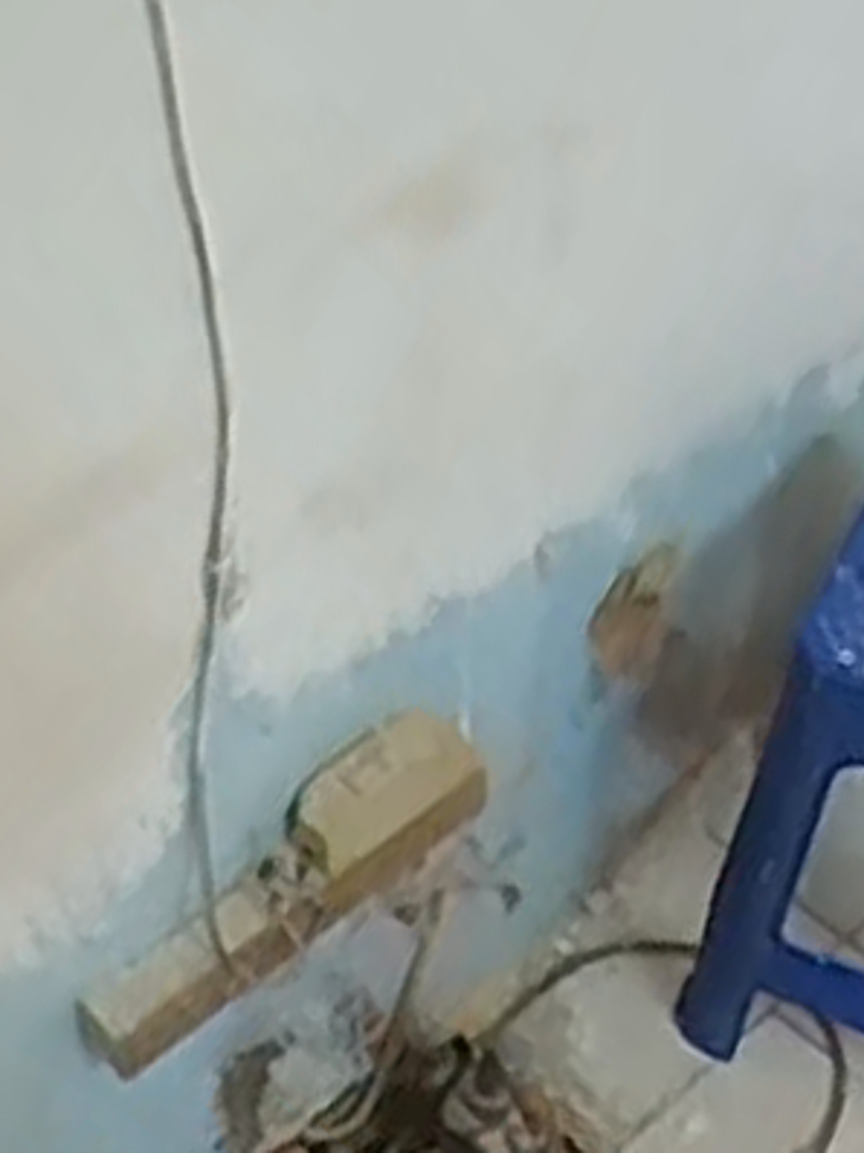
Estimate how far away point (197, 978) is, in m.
1.31
